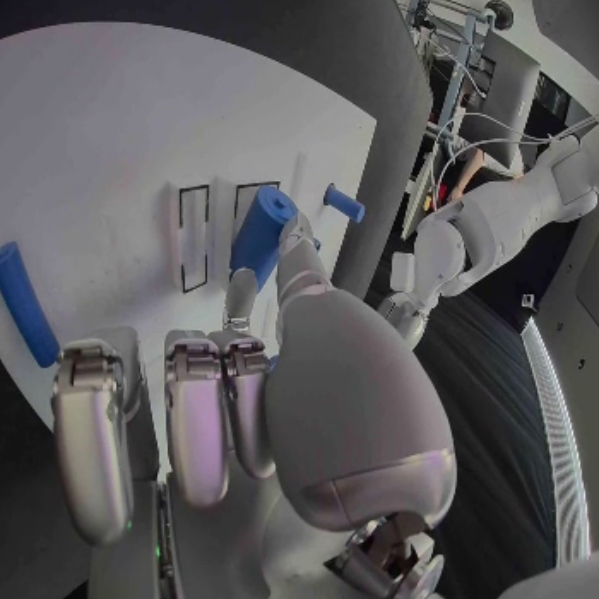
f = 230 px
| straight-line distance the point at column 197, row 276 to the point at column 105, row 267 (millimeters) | 67 |
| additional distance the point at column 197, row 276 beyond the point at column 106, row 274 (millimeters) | 57 |
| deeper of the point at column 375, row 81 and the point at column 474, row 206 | point at column 474, row 206 |
